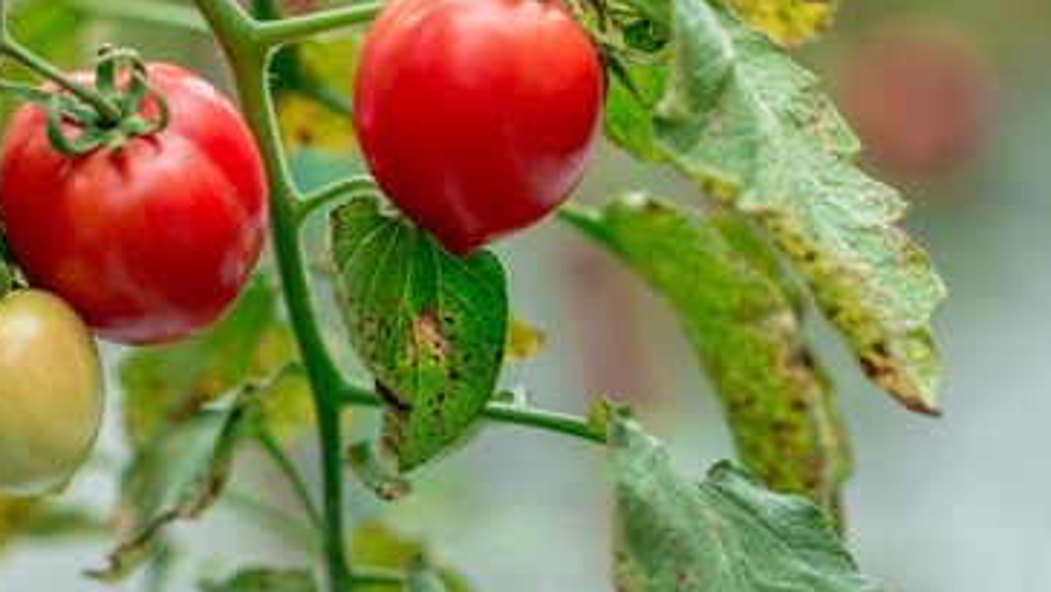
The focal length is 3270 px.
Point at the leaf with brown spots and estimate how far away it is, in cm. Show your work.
Location: (737, 336)
Opposite edges: (639, 194), (835, 501)
Apparent span = √((835 − 639)² + (501 − 194)²) = 364 px
Real span ≈ 9.3 cm
Depth = focal length × real span / apparent span = 3270 × 9.3 / 364 = 83.5 cm
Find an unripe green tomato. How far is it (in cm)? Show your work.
Location: (12, 394)
Opposite edges: (1, 301), (27, 495)
Apparent span = √((27 − 1)² + (495 − 301)²) = 196 px
Real span ≈ 4.1 cm
Depth = focal length × real span / apparent span = 3270 × 4.1 / 196 = 68.4 cm
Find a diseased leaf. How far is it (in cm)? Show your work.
Location: (809, 200)
Opposite edges: (677, 15), (936, 408)
Apparent span = √((936 − 677)² + (408 − 15)²) = 471 px
Real span ≈ 9.6 cm
Depth = focal length × real span / apparent span = 3270 × 9.6 / 471 = 66.6 cm
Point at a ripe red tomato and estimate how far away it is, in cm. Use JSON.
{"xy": [474, 108], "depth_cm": 66.9}
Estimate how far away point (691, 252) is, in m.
0.840
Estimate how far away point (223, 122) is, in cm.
72.8
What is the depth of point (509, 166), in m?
0.673
